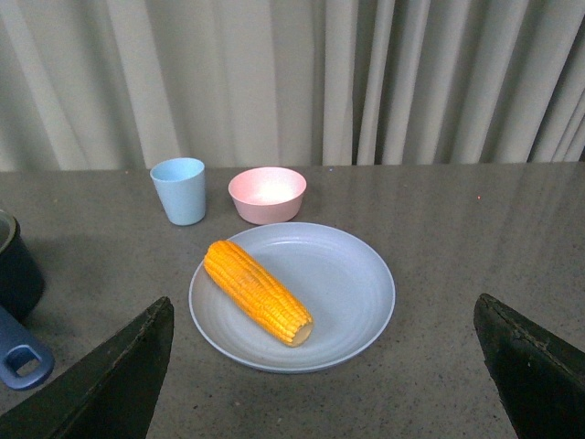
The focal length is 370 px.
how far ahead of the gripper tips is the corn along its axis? 211mm
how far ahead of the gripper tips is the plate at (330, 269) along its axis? 292mm
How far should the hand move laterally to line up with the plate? right: 38mm
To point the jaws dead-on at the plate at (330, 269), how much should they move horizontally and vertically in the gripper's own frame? right: 38mm, down: 209mm
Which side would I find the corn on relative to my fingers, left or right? left
